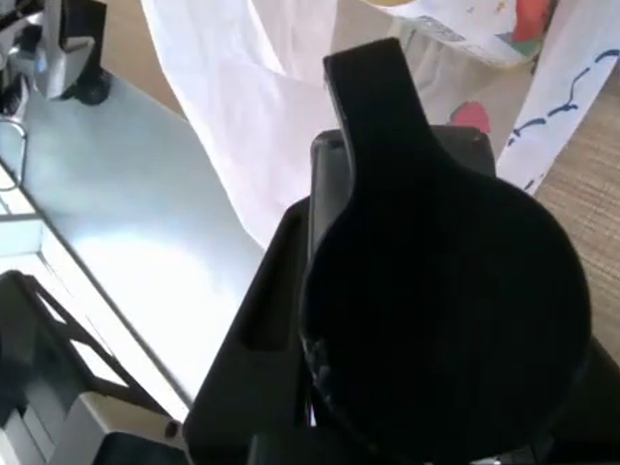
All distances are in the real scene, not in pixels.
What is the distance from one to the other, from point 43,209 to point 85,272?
59.4cm

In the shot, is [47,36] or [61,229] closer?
[47,36]

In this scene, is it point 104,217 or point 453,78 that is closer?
point 453,78

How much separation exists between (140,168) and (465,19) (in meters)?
2.020

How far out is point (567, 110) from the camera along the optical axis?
0.165 meters

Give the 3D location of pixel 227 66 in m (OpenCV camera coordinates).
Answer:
(-0.032, -0.065, 0.180)

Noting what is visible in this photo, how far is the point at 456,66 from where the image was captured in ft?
0.838

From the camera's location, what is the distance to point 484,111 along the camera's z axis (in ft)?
0.785

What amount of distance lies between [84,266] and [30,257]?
47.5 centimetres

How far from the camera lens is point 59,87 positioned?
6.211 feet

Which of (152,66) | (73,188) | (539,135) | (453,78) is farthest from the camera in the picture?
(73,188)

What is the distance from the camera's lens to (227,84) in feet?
0.598

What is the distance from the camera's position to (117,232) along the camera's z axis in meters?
2.171

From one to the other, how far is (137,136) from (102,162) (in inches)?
13.14

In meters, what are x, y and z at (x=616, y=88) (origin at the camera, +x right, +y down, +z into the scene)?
(0.148, -0.070, 0.204)

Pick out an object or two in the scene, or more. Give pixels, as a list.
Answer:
- tin (443,306)

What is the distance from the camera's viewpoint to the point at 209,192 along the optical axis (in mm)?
1742

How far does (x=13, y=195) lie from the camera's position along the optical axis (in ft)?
9.161
